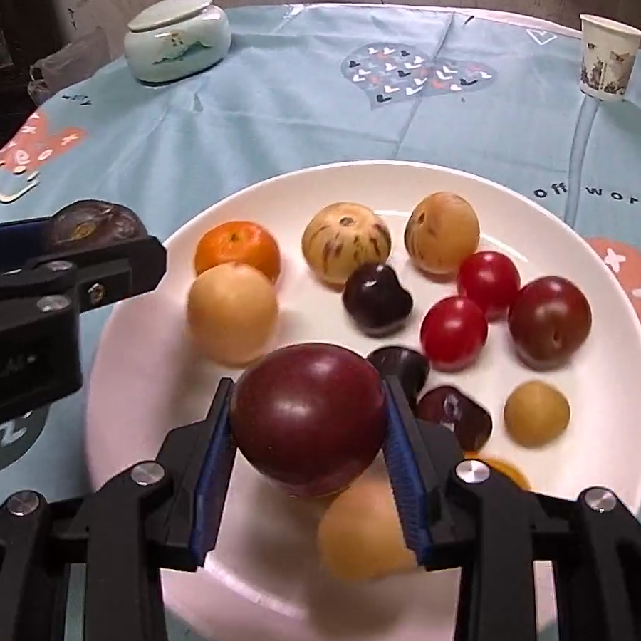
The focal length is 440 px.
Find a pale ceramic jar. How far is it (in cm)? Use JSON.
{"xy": [176, 37], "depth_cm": 42.9}
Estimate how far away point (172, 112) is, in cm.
41.0
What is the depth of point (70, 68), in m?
0.868
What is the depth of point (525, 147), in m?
0.310
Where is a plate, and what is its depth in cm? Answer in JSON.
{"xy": [264, 600], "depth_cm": 13.3}
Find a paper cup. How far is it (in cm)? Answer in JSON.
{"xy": [612, 43], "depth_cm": 31.0}
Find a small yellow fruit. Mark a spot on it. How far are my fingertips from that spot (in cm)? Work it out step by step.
Where the fingertips would meet: at (315, 400), depth ~ 12.9 cm
Small yellow fruit: at (232, 304), depth ~ 18.6 cm
Forward = object depth - fingertip depth = 18.6 - 12.9 = 5.7 cm
Right of the fingertips ~ -3.5 cm
Down from the fingertips ~ -2.6 cm
Straight-line distance = sqrt(forward**2 + right**2 + down**2) = sqrt(5.7**2 + (-3.5)**2 + (-2.6)**2) = 7.2 cm
